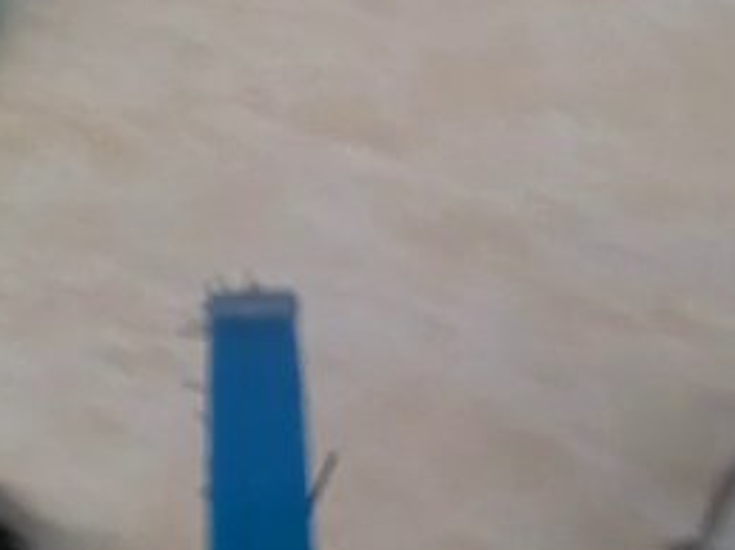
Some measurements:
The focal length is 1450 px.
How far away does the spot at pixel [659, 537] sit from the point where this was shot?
approximately 0.328 meters
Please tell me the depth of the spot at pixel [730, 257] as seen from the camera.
approximately 0.371 meters
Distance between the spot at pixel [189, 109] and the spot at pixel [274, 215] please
approximately 0.046 meters
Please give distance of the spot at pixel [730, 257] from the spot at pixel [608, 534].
approximately 0.085 meters
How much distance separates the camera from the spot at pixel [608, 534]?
approximately 0.329 meters
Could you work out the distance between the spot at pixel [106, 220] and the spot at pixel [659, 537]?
approximately 0.167 meters
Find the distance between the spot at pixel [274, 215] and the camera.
approximately 0.385 meters
